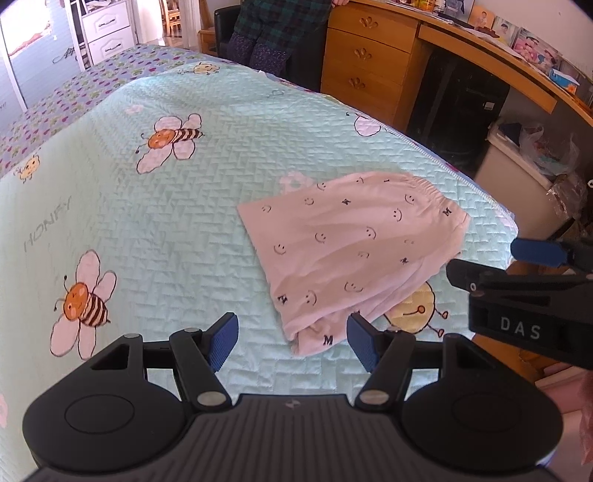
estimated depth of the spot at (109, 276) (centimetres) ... 28.3
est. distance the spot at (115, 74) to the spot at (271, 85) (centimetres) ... 68.8
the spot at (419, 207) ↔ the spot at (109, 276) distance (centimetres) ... 39.2
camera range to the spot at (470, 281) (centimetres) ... 12.7
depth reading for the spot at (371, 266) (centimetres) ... 27.4
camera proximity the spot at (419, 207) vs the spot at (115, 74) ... spot at (419, 207)
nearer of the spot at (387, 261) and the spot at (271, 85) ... spot at (387, 261)
